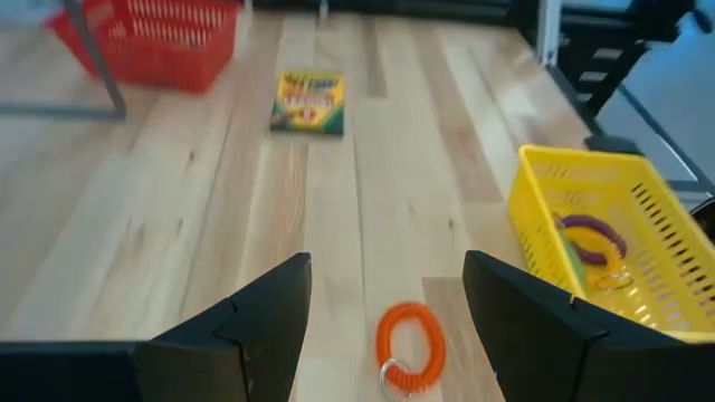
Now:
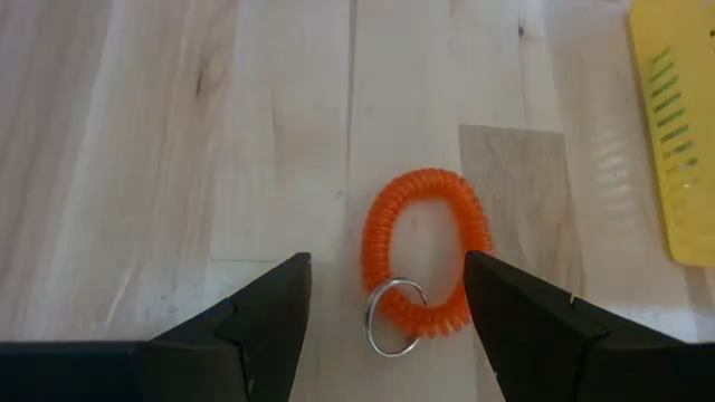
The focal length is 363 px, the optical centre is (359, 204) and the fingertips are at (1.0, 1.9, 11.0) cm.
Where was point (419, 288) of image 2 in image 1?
[407, 364]
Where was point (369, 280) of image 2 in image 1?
[380, 363]
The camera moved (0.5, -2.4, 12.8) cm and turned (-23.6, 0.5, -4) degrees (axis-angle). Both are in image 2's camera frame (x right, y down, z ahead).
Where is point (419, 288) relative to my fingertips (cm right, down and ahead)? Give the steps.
Match in image 1: (407, 364)
Lens distortion: small
Corrected for the turn = (407, 364) rotated by (23.6, -0.5, 4) degrees = (394, 208)
Parallax in y = 208 - 288 = -80 px
Pixels from centre = 208 - 204 = 4 px
Depth = (focal length * move down - pixels from centre * move ahead) / parallax = (363 * (-2.4) - 4 * 12.8) / (-80) = (-871.2 - 51.2) / (-80) = -922.4 / (-80) = 11.5 cm
Right of the camera = (x - centre x) * depth / focal length = (419 - 359) * 11.5 / 363 = 1.9 cm
Down from the camera = (y - centre y) * depth / focal length = (288 - 204) * 11.5 / 363 = 2.7 cm
From the fingertips = (right, down, depth) - fingertips = (1.9, 2.7, 11.5) - (1.0, 1.9, 11.0) = (0.9, 0.8, 0.5) cm
Between the fingers? yes
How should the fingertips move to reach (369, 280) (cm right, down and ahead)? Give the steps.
Match in image 1: (380, 363)
Lens distortion: small
Corrected for the turn = (380, 363) rotated by (23.6, -0.5, 4) degrees = (370, 205)
Parallax in y = 205 - 280 = -75 px
Pixels from centre = 205 - 204 = 1 px
Depth = (focal length * move down - pixels from centre * move ahead) / parallax = (363 * (-2.4) - 1 * 12.8) / (-75) = (-871.2 - 12.8) / (-75) = -884 / (-75) = 11.8 cm
Right of the camera = (x - centre x) * depth / focal length = (369 - 359) * 11.8 / 363 = 0.3 cm
Down from the camera = (y - centre y) * depth / focal length = (280 - 204) * 11.8 / 363 = 2.5 cm
From the fingertips = (right, down, depth) - fingertips = (0.3, 2.5, 11.8) - (1.0, 1.9, 11.0) = (-0.7, 0.6, 0.8) cm
Between the fingers? maybe
